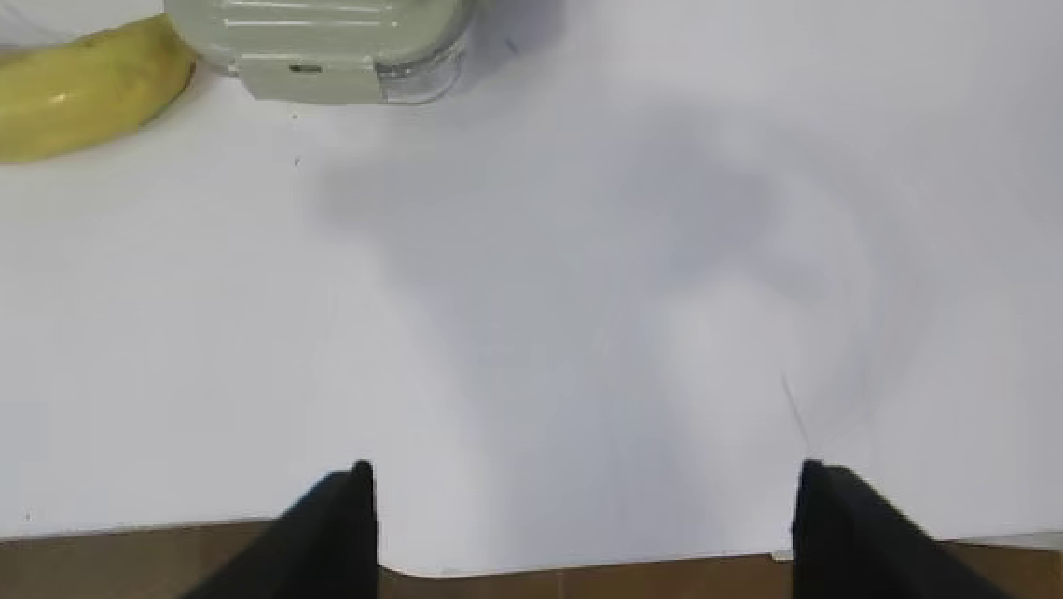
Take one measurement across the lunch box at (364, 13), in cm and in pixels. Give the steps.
Physical size ≈ 9.9 cm
Edge pixels: (168, 13), (478, 13)
Size in pixels = 478 − 168 = 310 px
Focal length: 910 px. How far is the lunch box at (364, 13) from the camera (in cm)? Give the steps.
Depth = focal length × physical size / size in pixels = 910 × 9.9 / 310 = 29.1 cm
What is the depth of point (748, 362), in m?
0.328
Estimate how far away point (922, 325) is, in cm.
33.1
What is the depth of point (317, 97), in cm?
31.6
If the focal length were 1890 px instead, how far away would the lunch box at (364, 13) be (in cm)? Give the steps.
Depth = focal length × physical size / size in pixels = 1890 × 9.9 / 310 = 60.4 cm
